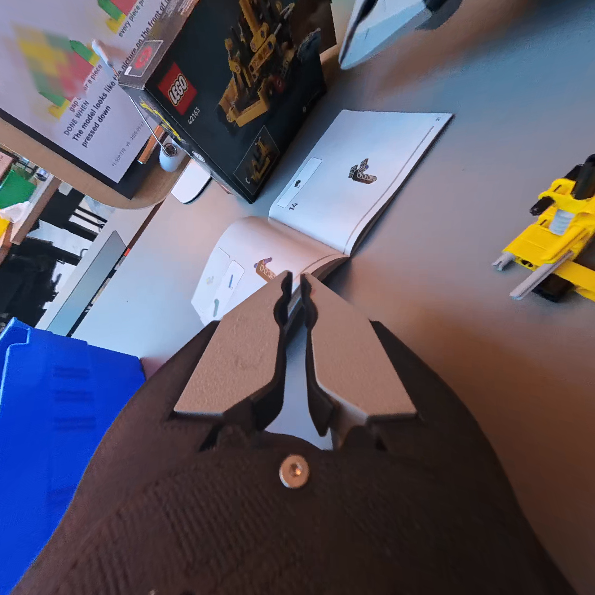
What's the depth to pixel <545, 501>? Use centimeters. 10 cm
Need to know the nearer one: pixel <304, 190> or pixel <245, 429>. pixel <245, 429>
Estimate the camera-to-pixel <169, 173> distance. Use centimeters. 25 cm
